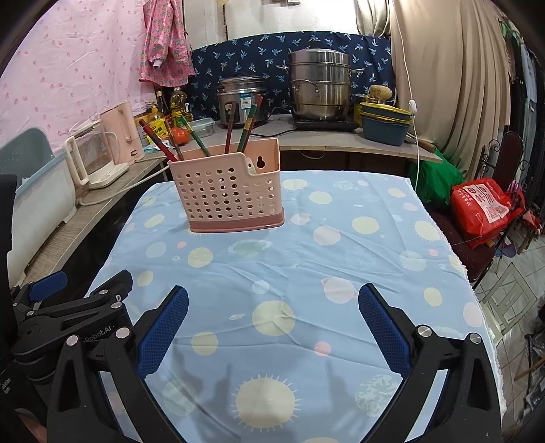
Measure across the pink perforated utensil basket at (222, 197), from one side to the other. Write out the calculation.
Real size ~ 16.0 cm
Edge pixels: (222, 145), (233, 231)
Size in pixels = sqrt((233 - 222)**2 + (231 - 145)**2) = 87 px
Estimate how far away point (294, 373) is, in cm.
18.9
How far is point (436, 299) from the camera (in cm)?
22.8
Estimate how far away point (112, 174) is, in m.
0.513
